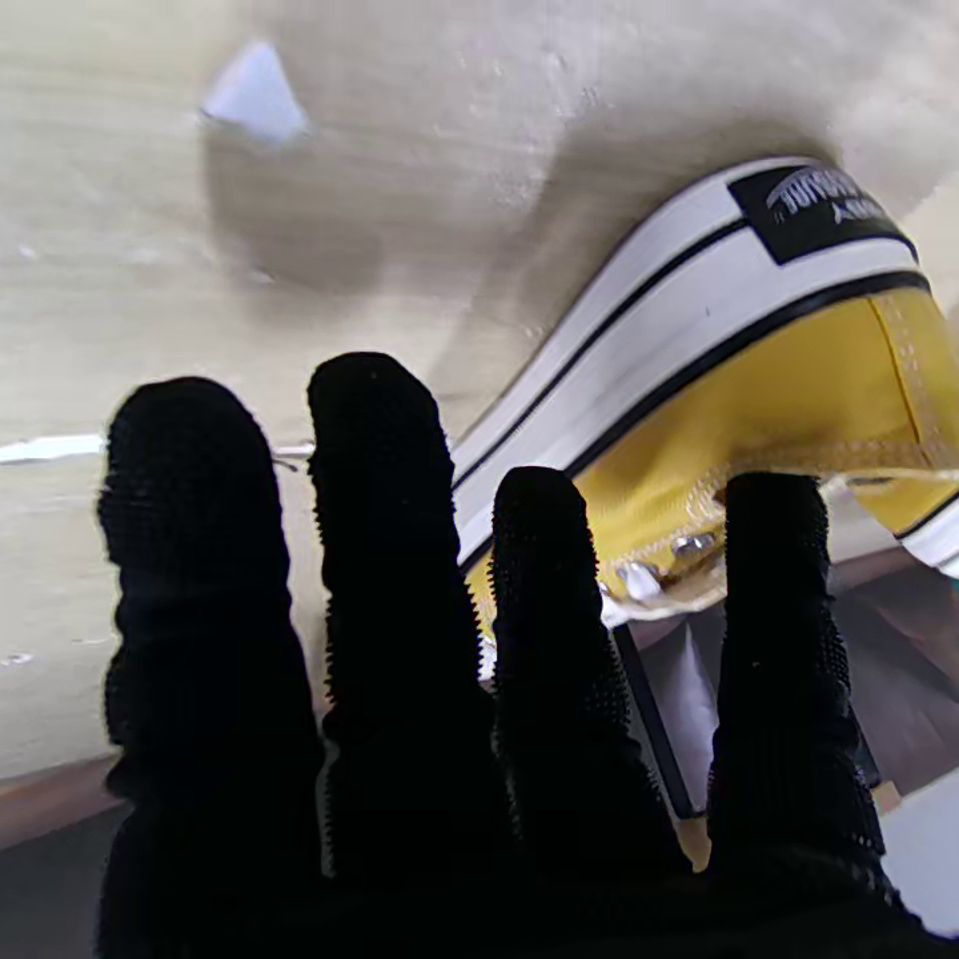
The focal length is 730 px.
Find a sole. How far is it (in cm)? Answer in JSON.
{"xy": [710, 277], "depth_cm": 13.8}
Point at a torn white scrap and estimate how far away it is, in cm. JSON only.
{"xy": [248, 101], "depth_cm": 9.7}
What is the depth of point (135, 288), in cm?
11.9
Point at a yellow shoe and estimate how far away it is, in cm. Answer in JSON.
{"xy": [751, 350], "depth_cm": 13.4}
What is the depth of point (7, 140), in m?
0.090
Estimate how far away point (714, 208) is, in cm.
13.9
